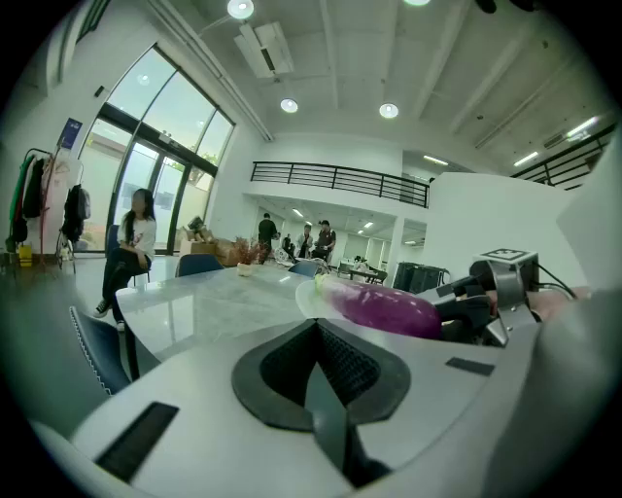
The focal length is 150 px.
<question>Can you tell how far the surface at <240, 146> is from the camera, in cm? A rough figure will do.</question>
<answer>401 centimeters</answer>
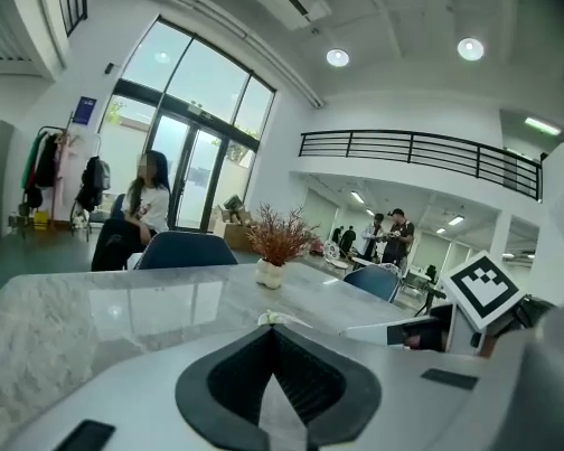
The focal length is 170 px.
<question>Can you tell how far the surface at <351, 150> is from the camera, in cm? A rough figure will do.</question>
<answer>403 centimeters</answer>
